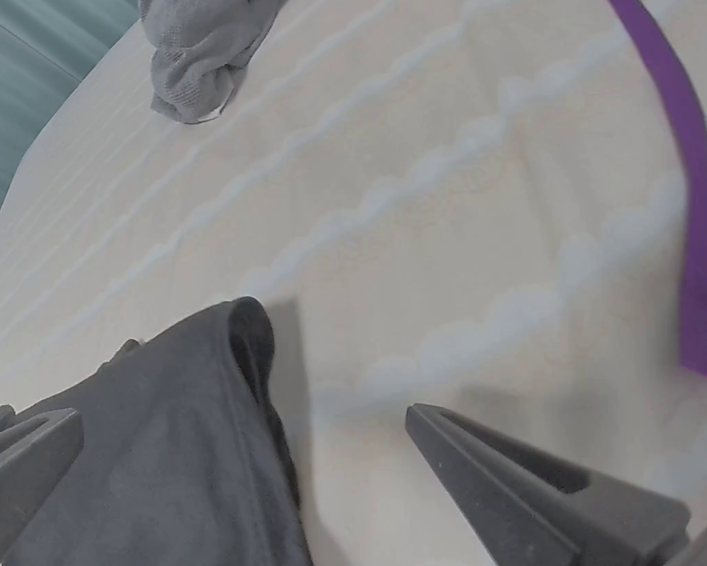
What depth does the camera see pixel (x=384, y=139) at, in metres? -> Close to 0.184 metres.
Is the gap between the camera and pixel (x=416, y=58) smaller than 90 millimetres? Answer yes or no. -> No
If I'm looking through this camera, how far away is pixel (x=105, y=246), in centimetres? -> Close to 28.5 centimetres.
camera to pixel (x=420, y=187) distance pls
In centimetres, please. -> I'd say 16.5 centimetres.
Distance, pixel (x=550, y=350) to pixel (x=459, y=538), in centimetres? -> Roughly 6.8 centimetres in a straight line.
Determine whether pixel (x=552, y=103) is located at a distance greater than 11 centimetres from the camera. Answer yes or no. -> Yes
